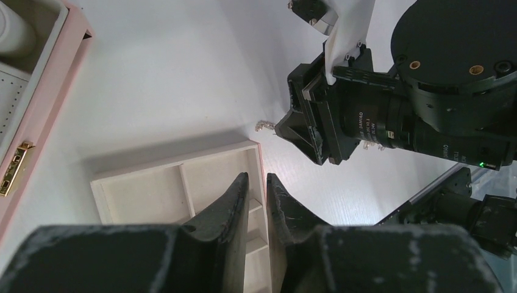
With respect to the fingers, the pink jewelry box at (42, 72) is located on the left.
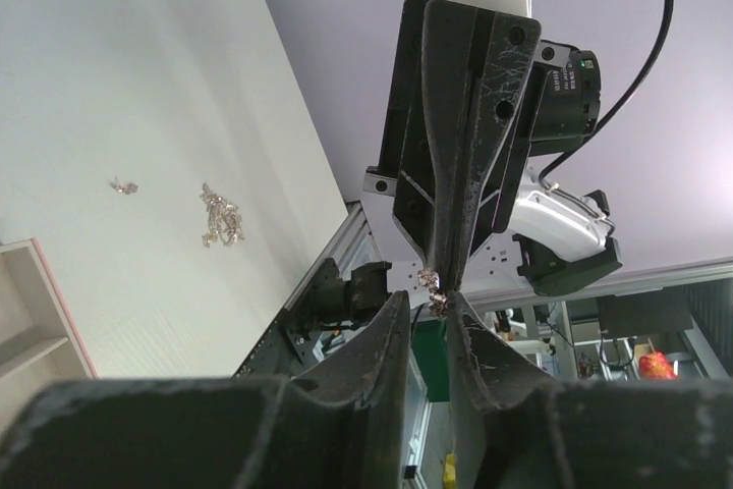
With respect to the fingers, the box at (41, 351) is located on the left.
